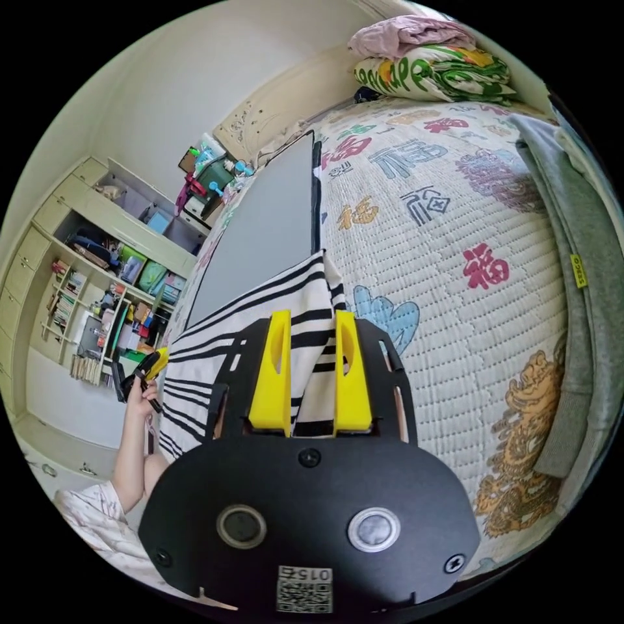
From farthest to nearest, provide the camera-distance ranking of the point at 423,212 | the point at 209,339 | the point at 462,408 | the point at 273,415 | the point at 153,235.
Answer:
the point at 153,235, the point at 209,339, the point at 423,212, the point at 462,408, the point at 273,415

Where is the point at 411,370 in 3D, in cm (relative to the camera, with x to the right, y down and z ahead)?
(11.5, 6.2, 18.2)

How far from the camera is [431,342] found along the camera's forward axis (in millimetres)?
181

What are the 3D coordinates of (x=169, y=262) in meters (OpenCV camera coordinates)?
(-2.581, -0.960, 2.720)

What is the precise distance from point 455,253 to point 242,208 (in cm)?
107.3

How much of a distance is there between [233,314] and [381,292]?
325mm

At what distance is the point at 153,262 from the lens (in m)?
2.505

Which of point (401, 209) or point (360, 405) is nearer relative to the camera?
point (360, 405)

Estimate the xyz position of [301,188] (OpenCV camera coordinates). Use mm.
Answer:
(-27, -408, 508)

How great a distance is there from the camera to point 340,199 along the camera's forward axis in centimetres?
38.4

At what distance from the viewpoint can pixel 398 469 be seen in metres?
0.039

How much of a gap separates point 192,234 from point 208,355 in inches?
159.83

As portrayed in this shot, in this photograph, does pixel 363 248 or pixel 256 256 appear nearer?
pixel 363 248

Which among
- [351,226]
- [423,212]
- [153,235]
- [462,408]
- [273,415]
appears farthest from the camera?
[153,235]

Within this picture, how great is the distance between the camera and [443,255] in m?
0.208

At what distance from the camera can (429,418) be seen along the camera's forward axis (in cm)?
15.0

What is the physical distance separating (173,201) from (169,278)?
1.456m

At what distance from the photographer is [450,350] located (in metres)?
0.164

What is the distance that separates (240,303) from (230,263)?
27.4 cm

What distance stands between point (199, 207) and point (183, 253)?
1155mm

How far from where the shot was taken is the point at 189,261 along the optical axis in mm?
3084

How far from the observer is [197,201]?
2.188 m

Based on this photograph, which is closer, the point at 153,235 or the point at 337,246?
the point at 337,246
